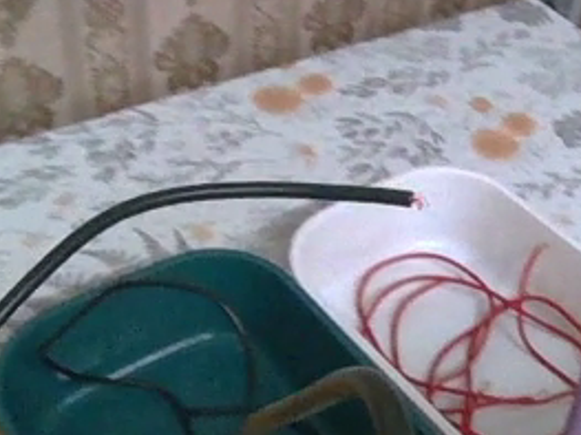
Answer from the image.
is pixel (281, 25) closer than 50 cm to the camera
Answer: no
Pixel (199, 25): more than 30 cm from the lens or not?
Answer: yes
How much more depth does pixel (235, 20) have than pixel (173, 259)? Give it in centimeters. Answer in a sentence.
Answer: The front-to-back separation from pixel (173, 259) back to pixel (235, 20) is 23.0 cm.
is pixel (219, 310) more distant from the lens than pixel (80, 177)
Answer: no
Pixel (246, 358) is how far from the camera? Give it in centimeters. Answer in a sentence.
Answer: In this image, the depth of pixel (246, 358) is roughly 51.2 cm.
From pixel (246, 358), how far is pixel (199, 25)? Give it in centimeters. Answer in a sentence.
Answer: The straight-line distance between pixel (246, 358) and pixel (199, 25) is 30.3 cm.
